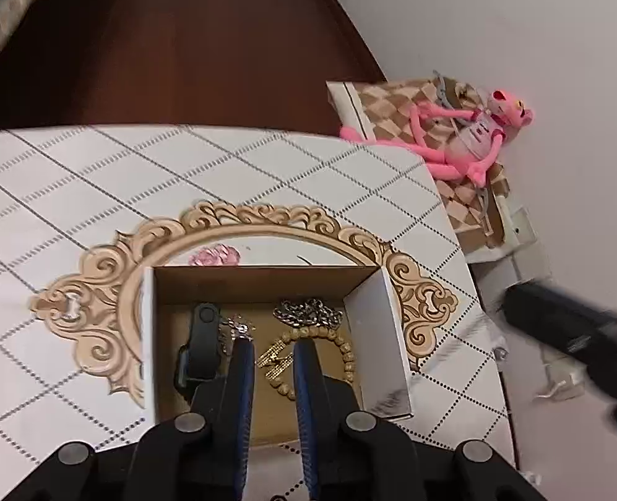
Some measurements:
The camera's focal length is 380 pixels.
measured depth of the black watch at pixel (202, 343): 23.9 cm
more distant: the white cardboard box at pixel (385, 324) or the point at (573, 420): the point at (573, 420)
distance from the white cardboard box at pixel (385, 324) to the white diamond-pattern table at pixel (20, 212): 33.8 cm
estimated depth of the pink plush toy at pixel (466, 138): 80.4 cm
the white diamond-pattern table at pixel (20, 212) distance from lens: 27.7 cm
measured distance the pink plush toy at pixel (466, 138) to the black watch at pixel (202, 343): 78.4 cm
